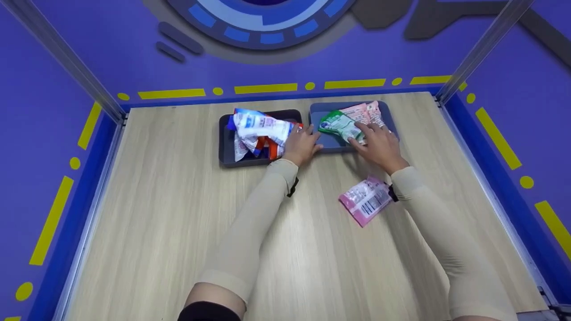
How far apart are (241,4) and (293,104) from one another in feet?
1.19

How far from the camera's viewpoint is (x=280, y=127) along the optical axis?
69.8 cm

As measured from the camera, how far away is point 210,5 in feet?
1.91

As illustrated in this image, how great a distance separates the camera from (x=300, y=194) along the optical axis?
687mm

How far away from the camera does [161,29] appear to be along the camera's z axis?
62.0 centimetres

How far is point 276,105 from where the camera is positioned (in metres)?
0.87

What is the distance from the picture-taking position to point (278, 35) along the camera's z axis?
664 millimetres

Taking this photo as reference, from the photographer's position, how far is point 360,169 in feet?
2.40

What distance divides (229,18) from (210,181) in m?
0.45

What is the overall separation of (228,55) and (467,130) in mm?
849

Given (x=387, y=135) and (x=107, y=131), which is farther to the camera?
(x=107, y=131)

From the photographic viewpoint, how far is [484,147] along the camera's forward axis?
2.513ft

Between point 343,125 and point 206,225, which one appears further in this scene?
point 343,125

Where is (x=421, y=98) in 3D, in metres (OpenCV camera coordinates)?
(0.517, -0.214, 0.876)

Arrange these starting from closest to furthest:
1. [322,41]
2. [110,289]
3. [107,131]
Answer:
[110,289], [322,41], [107,131]

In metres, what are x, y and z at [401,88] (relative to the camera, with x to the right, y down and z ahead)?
(0.442, -0.251, 0.875)

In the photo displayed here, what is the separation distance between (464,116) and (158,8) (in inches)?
39.78

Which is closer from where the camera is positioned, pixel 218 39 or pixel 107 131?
pixel 218 39

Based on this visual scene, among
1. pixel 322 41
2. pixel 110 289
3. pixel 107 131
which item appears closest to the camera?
pixel 110 289

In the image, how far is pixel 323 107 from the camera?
2.727 feet

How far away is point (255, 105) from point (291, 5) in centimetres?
35.2

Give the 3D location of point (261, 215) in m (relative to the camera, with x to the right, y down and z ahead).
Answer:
(-0.041, 0.116, 0.464)

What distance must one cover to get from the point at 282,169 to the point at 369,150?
239 millimetres
